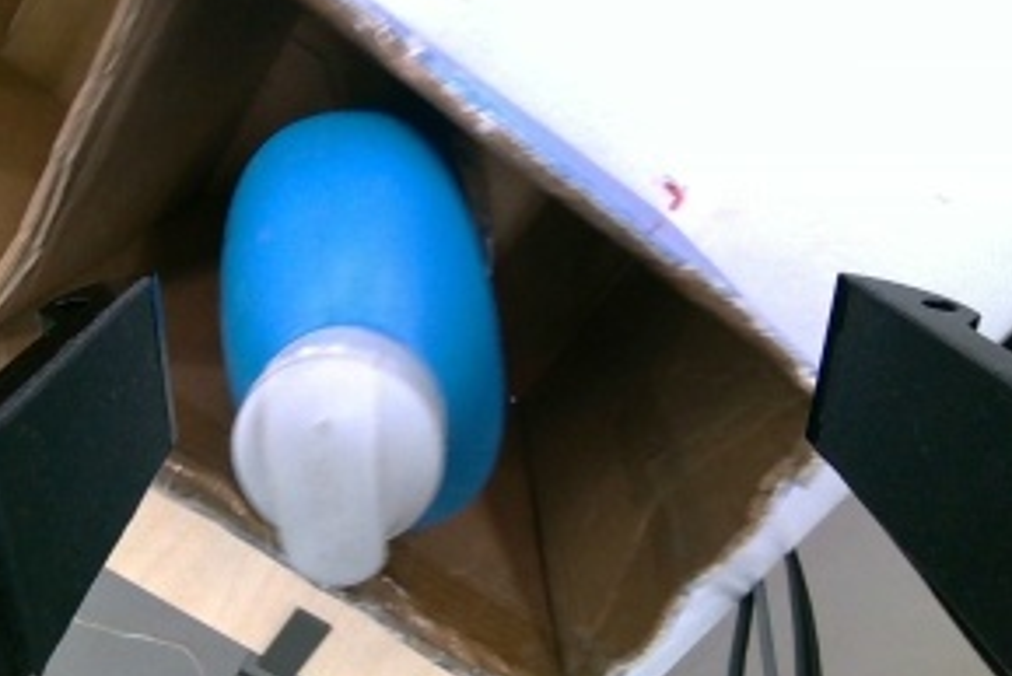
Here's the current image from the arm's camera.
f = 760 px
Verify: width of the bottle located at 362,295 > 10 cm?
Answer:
nope
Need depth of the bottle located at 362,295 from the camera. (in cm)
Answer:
about 13.2 cm
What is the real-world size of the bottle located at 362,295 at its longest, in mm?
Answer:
about 84 mm
